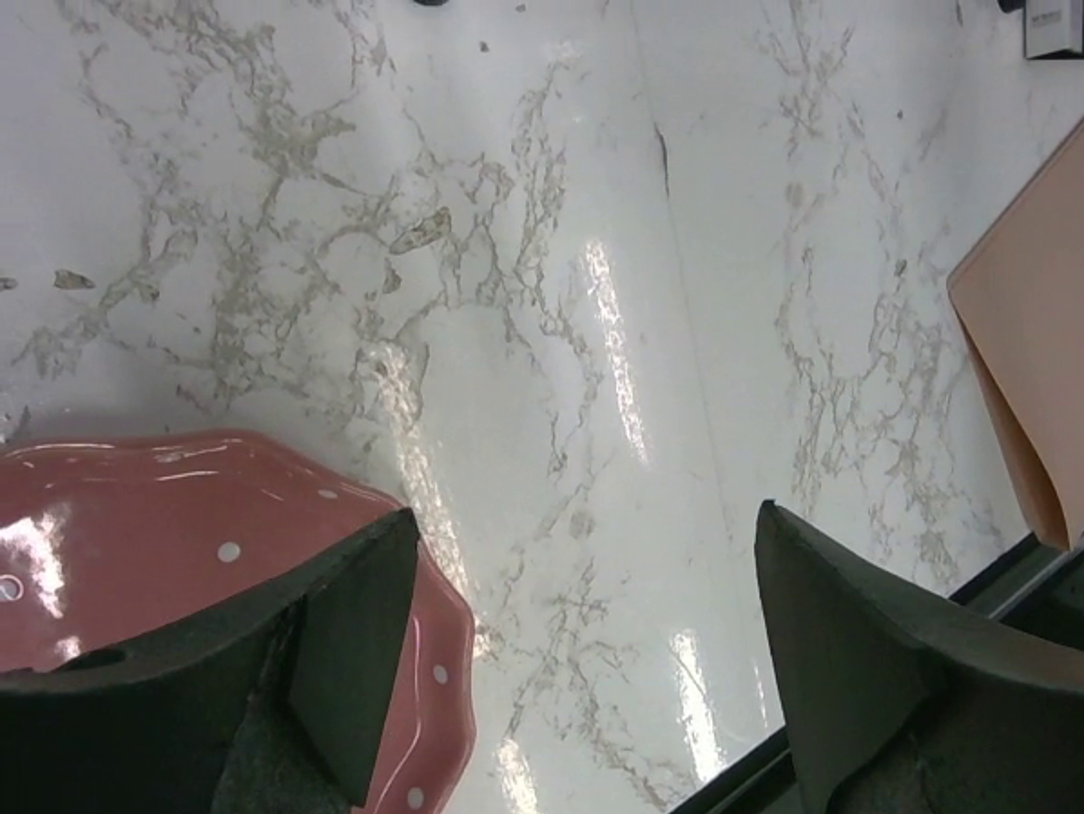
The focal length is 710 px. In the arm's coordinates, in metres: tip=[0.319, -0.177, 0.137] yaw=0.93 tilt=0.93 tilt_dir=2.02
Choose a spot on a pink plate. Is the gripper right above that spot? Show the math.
Pink plate: at (127, 535)
Going straight down, the gripper lands at: (398, 461)
Gap right in the image ≈ -0.084 m
Gap up in the image ≈ -0.014 m
Image right, in the arm's axes = (cos(yaw), sin(yaw)) = (cos(0.93), sin(0.93)) = (0.598, 0.802)
Image up, in the arm's axes = (-sin(yaw), cos(yaw)) = (-0.802, 0.598)
Move = gap right × image right + gap up × image up = -0.084 × (0.598, 0.802) + (-0.014) × (-0.802, 0.598) = (-0.039, -0.076) m
Goal = tip + move = (0.319, -0.177) + (-0.039, -0.076) = (0.280, -0.253) m
Distance to move = √((-0.039)² + (-0.076)²) = 0.085 m
Lined up (within 0.02 m)? 0.085 ≥ 0.02, so no
